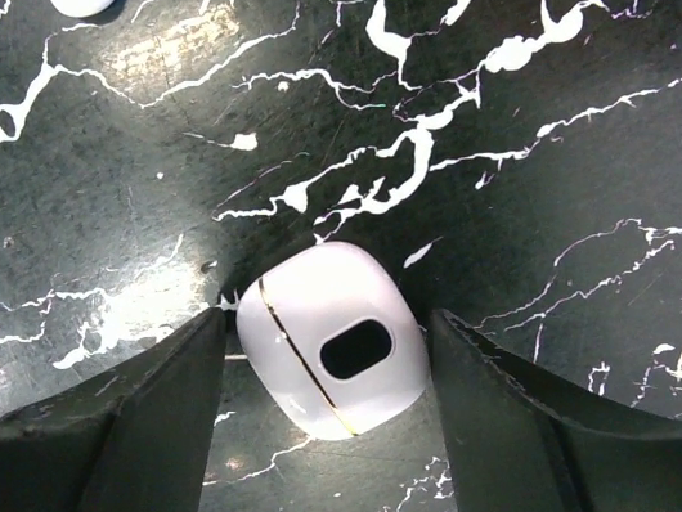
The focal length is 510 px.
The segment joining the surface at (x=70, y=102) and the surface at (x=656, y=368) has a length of 19.4 centimetres.
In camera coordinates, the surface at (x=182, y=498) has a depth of 10.5 centimetres.
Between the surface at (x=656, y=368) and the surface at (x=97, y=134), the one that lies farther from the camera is the surface at (x=656, y=368).
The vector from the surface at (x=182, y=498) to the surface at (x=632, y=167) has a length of 14.7 centimetres.
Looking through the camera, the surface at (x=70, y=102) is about 13.5 centimetres away.
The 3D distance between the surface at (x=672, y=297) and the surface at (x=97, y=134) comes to 17.8 centimetres.
